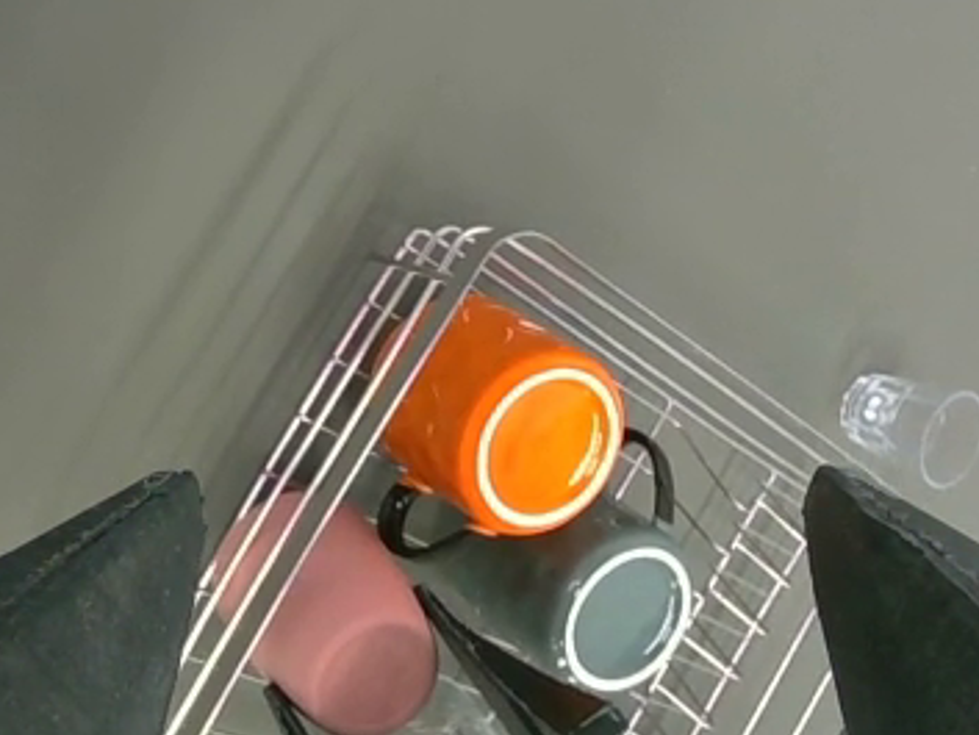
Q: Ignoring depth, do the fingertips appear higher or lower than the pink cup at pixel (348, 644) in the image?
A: Higher.
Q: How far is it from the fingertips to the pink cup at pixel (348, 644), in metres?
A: 0.277 metres.
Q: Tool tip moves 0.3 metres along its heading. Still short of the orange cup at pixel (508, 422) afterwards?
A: No.
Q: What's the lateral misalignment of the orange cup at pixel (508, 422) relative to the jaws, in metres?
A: 0.003 metres right.
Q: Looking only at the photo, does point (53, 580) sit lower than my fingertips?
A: Yes.
